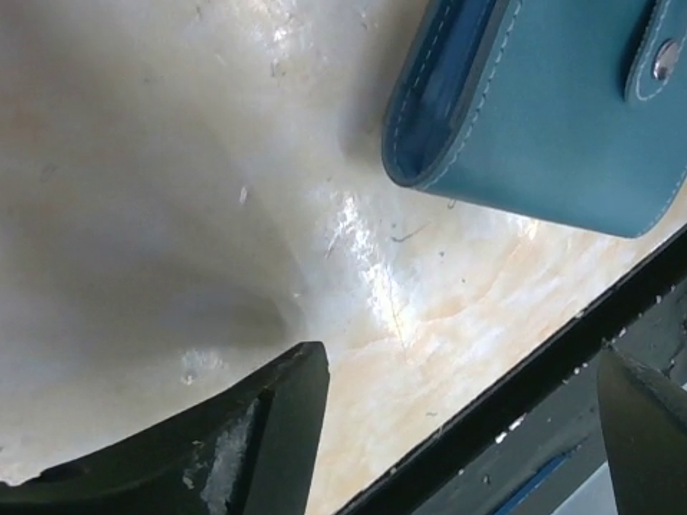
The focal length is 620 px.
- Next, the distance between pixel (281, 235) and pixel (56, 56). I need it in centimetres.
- 5.4 cm
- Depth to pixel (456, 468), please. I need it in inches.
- 9.8 in
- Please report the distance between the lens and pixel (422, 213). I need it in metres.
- 0.158 m
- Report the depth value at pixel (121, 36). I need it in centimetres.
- 10.3 cm
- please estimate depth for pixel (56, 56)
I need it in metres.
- 0.101 m
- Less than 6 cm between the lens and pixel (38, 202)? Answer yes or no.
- no
